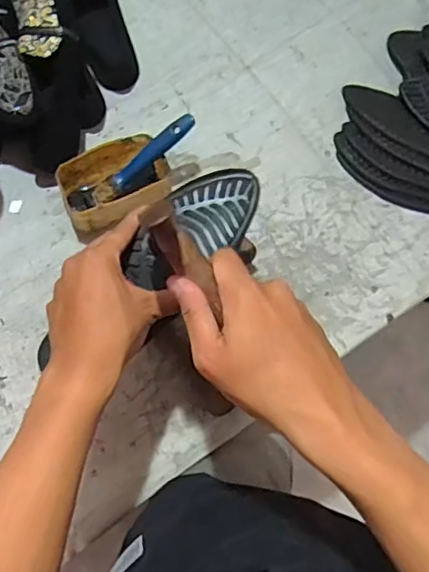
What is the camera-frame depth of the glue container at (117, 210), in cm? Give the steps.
Opposite edges: (66, 213), (165, 159)
Actual size across the line of sight: about 13.2 cm
Size in pixels = sqrt((165 - 66)^2 + (213 - 159)^2) = 113 px
Focal length: about 570 px
Depth = focal length * actual size / size in pixels = 570 * 13.2 / 113 = 66.6 cm
